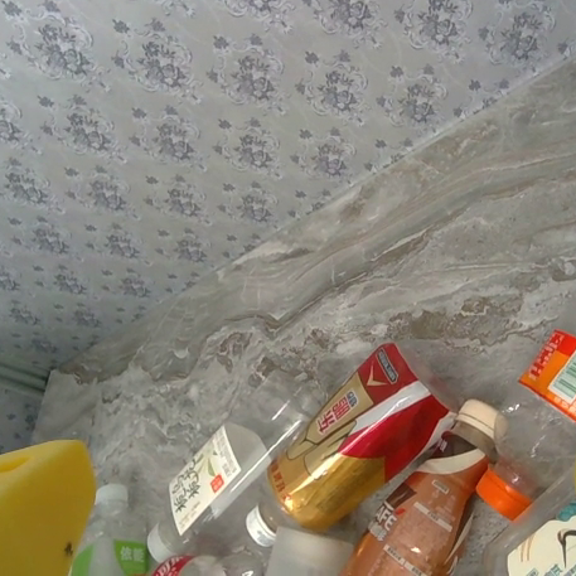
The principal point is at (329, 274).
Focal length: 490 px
Please provide the camera-relative position of the brown bottle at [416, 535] as an (x, y, z) triple in mm, using the convention x right, y down, z forward.
(52, 155, 291)
